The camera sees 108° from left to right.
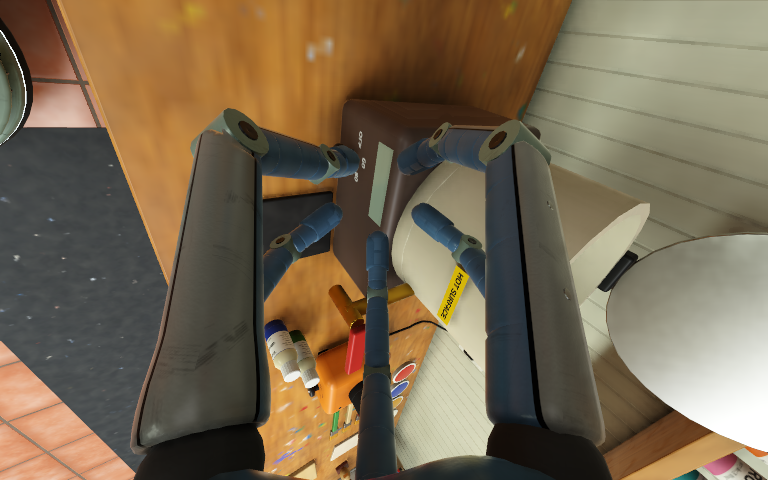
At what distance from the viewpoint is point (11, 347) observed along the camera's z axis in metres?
1.02

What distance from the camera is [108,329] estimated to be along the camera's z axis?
1181mm

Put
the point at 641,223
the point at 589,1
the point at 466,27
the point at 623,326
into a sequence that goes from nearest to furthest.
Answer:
1. the point at 641,223
2. the point at 623,326
3. the point at 466,27
4. the point at 589,1

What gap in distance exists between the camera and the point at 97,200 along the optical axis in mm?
925

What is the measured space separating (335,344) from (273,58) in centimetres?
51.4

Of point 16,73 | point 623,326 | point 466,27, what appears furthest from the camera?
point 16,73

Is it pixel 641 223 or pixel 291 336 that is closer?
pixel 641 223

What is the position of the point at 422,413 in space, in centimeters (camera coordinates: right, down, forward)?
(14.3, 64.6, 104.7)

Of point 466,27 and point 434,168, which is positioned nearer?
point 434,168

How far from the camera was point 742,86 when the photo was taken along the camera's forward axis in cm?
31.5

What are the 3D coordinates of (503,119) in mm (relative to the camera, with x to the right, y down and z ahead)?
(149, -151, 352)

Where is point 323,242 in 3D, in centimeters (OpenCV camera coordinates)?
(-8.8, 0.4, 40.8)

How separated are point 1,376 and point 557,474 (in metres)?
1.86

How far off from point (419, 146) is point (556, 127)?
463mm

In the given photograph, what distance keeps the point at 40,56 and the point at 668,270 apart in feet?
4.32

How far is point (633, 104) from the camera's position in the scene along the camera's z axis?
0.39 metres

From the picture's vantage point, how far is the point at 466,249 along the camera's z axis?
0.493 feet

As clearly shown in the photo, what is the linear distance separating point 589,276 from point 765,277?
0.390ft

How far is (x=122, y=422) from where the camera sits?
1496 millimetres

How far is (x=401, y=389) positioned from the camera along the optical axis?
96.0 centimetres

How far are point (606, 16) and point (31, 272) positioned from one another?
5.371 ft

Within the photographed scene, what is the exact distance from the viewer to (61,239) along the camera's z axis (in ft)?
3.05
